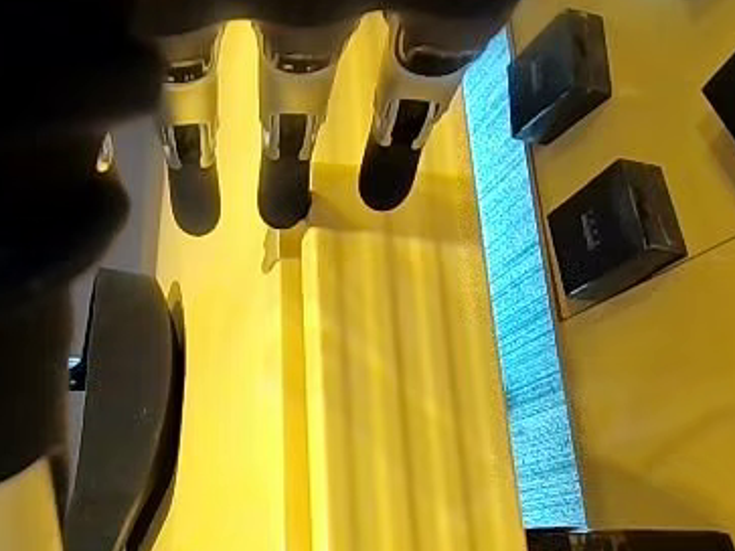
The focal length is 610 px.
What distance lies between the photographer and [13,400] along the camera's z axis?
63 mm

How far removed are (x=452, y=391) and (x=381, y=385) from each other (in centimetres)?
2.3

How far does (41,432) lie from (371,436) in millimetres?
136

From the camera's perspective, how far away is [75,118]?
56 mm

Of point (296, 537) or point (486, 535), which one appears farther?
point (486, 535)

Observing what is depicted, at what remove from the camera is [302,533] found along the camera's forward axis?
0.445ft

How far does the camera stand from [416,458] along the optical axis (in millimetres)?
199

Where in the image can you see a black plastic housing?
[124,414]

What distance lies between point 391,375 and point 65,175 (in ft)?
0.494

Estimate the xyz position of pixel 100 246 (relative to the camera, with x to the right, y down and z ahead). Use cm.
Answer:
(-3.0, -0.3, 6.4)

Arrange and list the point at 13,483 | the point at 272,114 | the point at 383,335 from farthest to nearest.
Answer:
the point at 383,335
the point at 272,114
the point at 13,483

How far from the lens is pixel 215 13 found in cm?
7.3

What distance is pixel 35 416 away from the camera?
2.64 inches

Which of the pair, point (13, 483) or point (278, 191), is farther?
point (278, 191)

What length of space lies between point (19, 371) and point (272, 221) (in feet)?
0.281

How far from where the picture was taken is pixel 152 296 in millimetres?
320

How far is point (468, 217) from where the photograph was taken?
17.8 cm

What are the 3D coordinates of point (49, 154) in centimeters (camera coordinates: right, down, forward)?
(-3.0, -1.2, 5.5)
